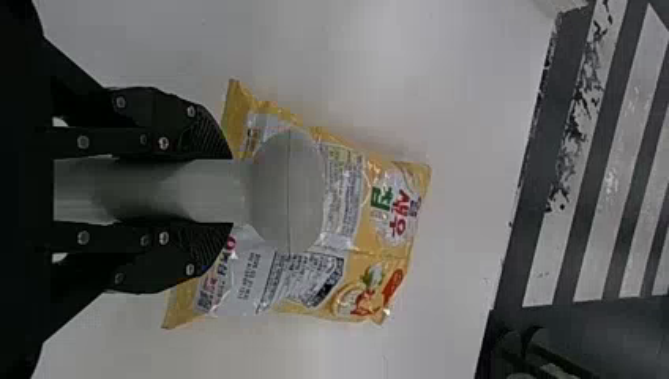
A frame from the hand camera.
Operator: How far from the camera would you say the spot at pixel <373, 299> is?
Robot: It's about 326 millimetres away.
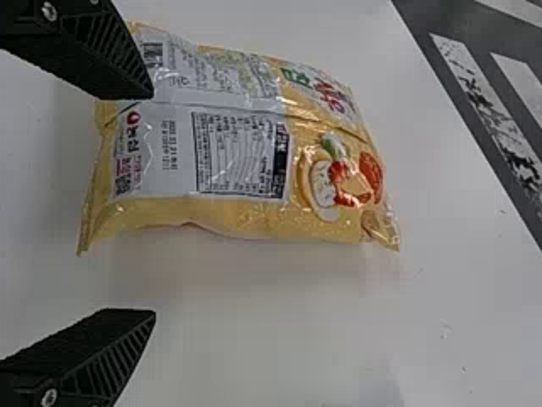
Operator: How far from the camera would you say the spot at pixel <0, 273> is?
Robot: It's about 205 millimetres away.
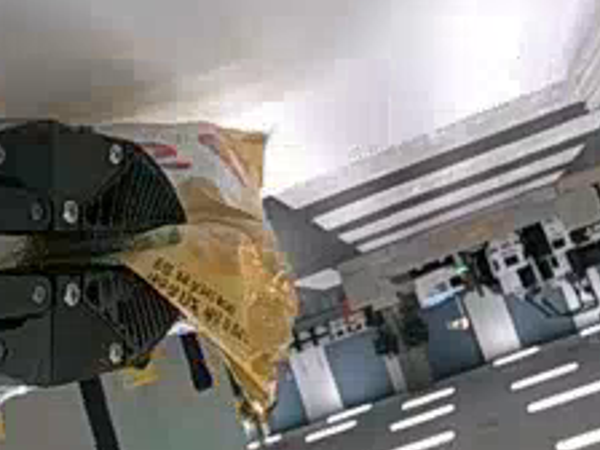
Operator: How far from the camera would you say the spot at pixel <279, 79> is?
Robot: It's about 371 millimetres away.
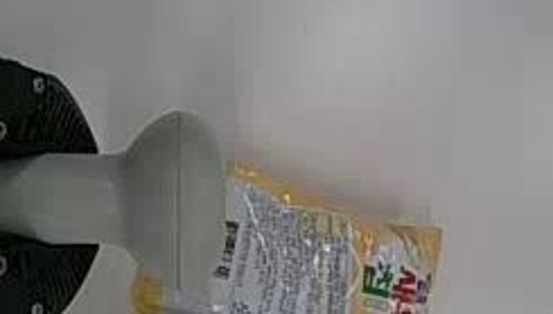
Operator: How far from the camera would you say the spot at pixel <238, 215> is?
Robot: It's about 271 millimetres away.
